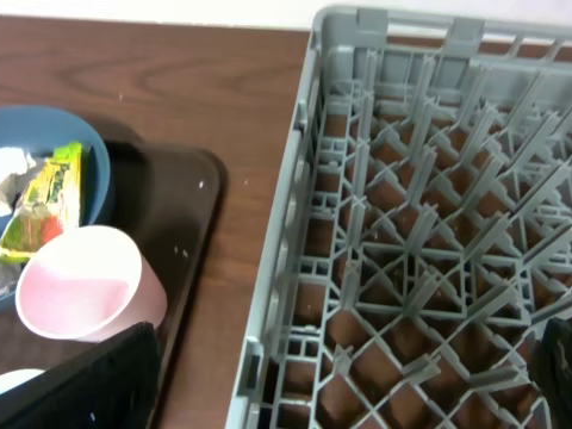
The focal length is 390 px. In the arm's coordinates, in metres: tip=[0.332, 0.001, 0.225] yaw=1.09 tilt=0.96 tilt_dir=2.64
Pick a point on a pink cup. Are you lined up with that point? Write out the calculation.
Pink cup: at (89, 287)
Going straight down, the gripper lands at: (335, 412)
Error right in the picture: about -0.184 m
Error up in the picture: about 0.078 m
Picture right, in the arm's axes = (cos(yaw), sin(yaw)) = (cos(1.09), sin(1.09)) = (0.462, 0.887)
Picture up, in the arm's axes = (-sin(yaw), cos(yaw)) = (-0.887, 0.462)
Move = error right * picture right + error up * picture up = -0.184 * (0.462, 0.887) + 0.078 * (-0.887, 0.462) = (-0.154, -0.127) m
Goal = tip + move = (0.332, 0.001) + (-0.154, -0.127) = (0.178, -0.126) m
Distance to move = sqrt((-0.154)^2 + (-0.127)^2) = 0.200 m
Lined up (within 0.02 m)? 0.200 >= 0.02, so no
